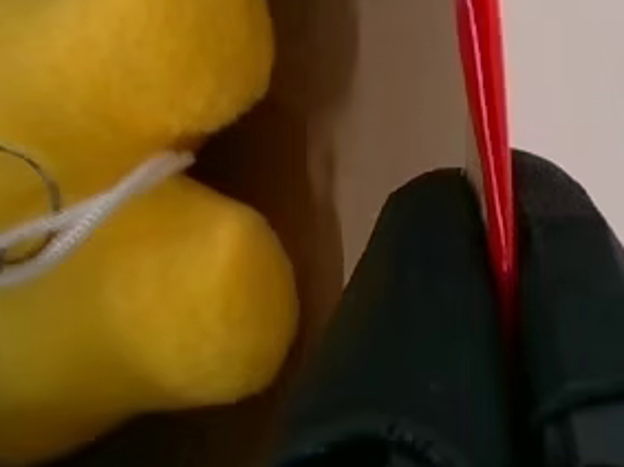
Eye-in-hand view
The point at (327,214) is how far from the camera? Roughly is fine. 0.14 m
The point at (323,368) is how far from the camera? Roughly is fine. 0.06 m
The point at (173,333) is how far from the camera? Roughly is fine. 0.13 m
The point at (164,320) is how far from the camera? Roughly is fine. 0.13 m
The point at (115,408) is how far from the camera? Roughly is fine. 0.14 m
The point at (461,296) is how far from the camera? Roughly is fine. 0.07 m
